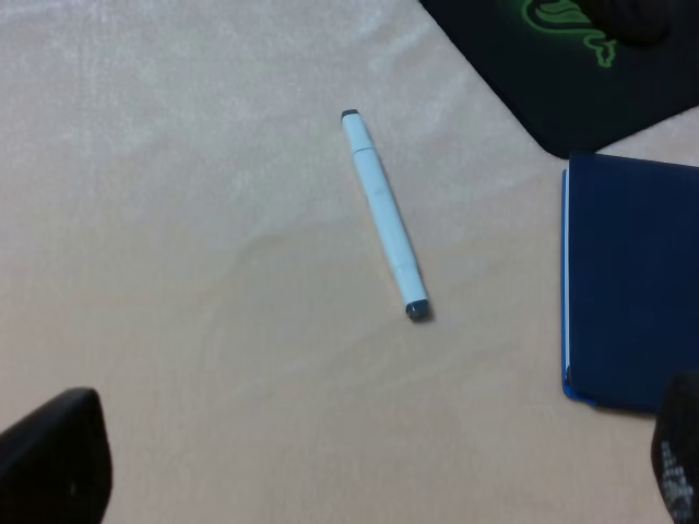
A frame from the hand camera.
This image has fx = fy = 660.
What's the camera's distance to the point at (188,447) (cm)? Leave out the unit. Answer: 34
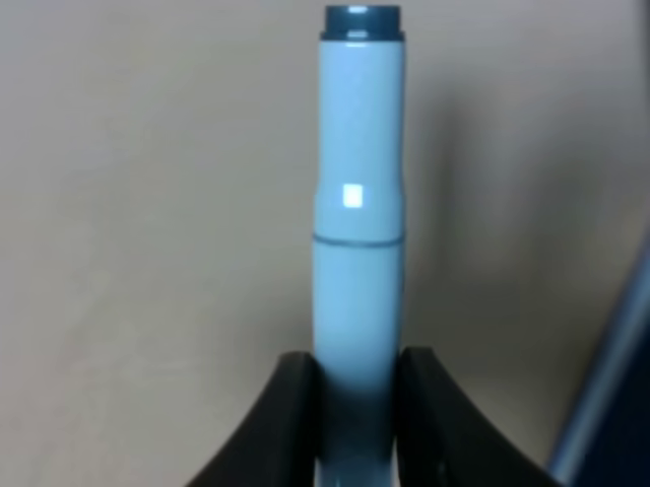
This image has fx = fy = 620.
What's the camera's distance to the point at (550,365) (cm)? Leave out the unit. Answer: 25
